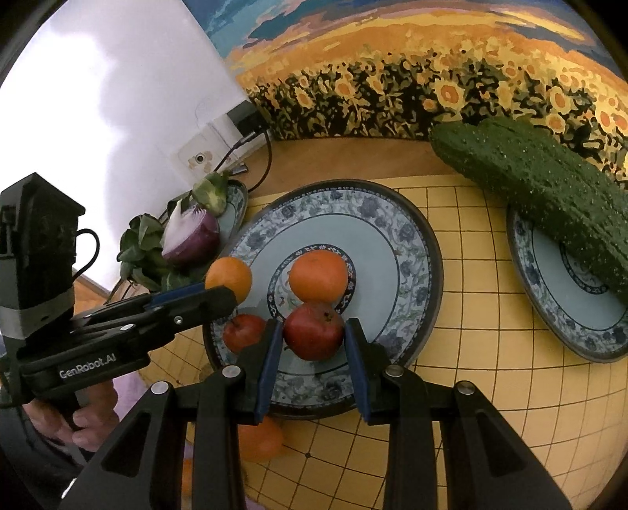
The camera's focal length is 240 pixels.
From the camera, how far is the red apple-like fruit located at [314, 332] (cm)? 11
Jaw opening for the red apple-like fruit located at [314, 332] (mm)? 30
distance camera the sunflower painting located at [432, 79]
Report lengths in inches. 6
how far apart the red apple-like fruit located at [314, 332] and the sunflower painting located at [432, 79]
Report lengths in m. 0.22
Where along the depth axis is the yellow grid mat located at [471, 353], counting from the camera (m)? 0.10
